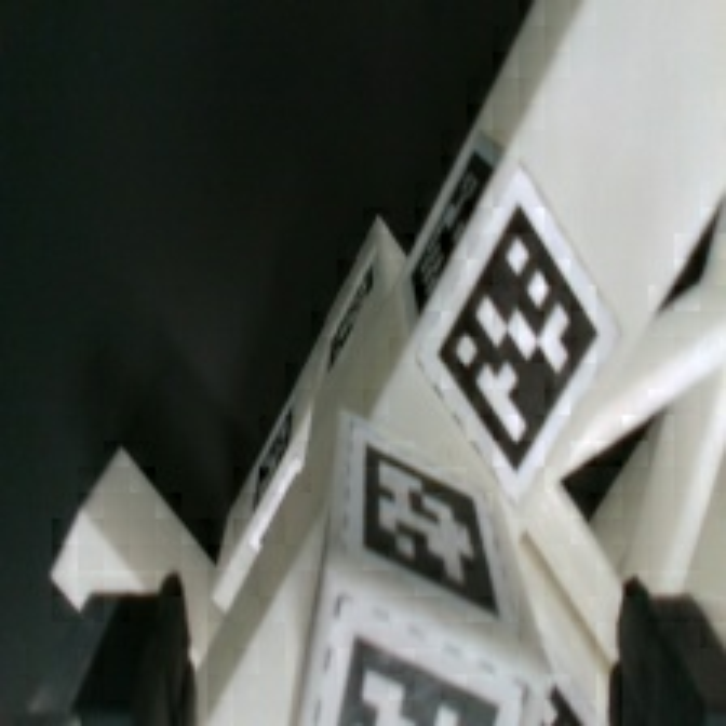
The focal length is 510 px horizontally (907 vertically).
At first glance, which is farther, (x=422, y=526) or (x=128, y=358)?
(x=128, y=358)

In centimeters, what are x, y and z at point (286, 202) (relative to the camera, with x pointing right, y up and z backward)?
(-3.0, 3.2, -18.5)

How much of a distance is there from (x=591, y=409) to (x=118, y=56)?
0.17 m

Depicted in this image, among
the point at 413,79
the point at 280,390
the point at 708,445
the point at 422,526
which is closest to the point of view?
the point at 422,526

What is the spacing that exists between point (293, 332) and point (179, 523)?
65mm

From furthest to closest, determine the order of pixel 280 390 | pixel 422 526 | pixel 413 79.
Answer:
1. pixel 280 390
2. pixel 413 79
3. pixel 422 526

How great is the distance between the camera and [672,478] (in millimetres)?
109

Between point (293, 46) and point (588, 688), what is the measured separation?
0.14 meters

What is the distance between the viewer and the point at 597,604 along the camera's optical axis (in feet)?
0.35

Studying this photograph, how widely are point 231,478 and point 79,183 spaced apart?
0.08 m

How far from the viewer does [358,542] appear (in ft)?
0.22

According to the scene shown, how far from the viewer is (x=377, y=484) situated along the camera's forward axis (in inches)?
3.13

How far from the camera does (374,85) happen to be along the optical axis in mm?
178

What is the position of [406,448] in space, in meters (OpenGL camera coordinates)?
(0.007, -0.009, -0.091)

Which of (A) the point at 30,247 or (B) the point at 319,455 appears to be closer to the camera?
(B) the point at 319,455

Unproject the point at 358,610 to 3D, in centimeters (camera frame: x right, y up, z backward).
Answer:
(-0.1, -1.7, -6.3)

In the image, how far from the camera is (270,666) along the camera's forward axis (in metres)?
0.10

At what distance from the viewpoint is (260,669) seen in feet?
0.33

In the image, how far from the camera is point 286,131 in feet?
0.59

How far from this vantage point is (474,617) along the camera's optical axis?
2.64 inches

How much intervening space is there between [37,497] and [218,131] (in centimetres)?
11.4

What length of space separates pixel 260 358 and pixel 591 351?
5.25 inches
